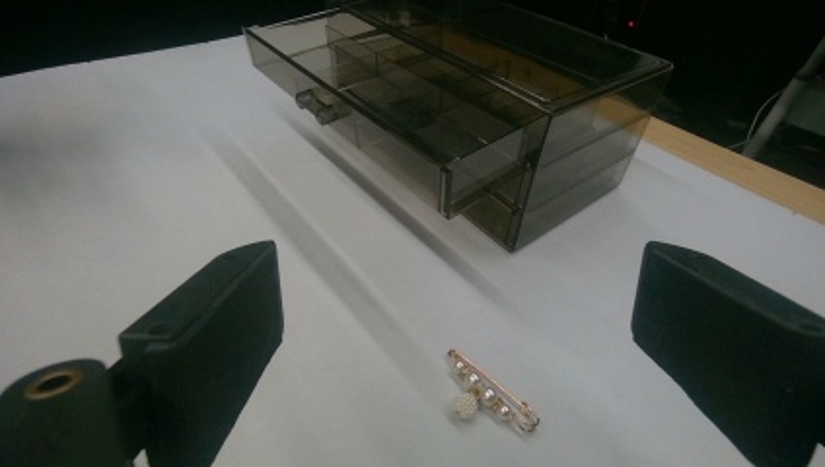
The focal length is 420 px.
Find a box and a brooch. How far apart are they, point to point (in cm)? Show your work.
Box: at (543, 117), depth ≈ 21.9 cm
Brooch: at (493, 395), depth ≈ 20.8 cm
Difference in the image plane ≈ 14.3 cm
Depth difference = 21.9 − 20.8 = 1.1 cm
Straight-line distance = √(difference in the image plane² + depth difference²) = √(14.3² + 1.1²) = 14.3 cm
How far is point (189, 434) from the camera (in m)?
0.062
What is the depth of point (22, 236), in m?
0.284
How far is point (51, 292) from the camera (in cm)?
25.2
